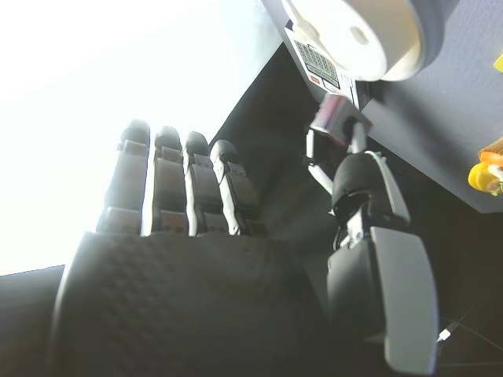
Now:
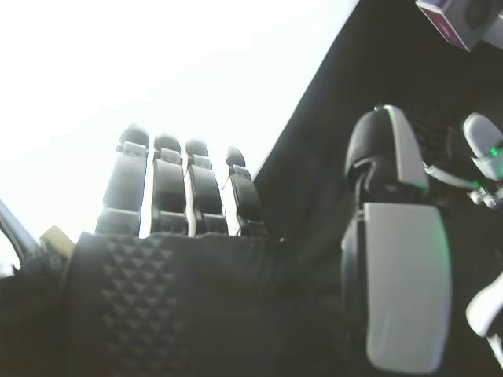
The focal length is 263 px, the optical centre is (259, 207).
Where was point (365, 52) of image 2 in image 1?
[264, 118]
